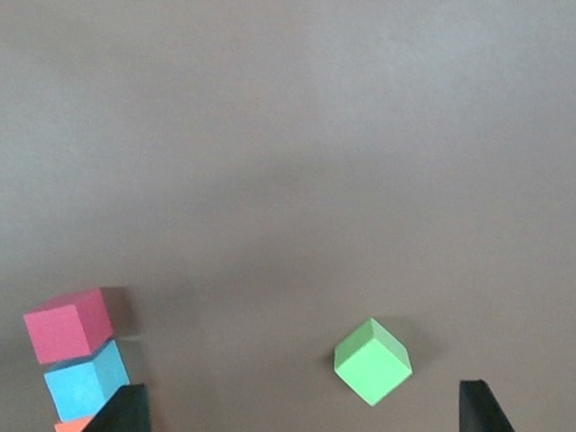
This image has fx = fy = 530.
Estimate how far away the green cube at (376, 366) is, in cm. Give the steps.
Physical size ~ 7.8 cm
Edges: (347, 337), (396, 386)
Size in pixels = sqrt((396 - 347)**2 + (386 - 337)**2) = 69 px
Depth = focal length * physical size / size in pixels = 530 * 7.8 / 69 = 59.9 cm
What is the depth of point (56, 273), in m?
0.62
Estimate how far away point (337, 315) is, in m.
0.62
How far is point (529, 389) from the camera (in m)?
0.63
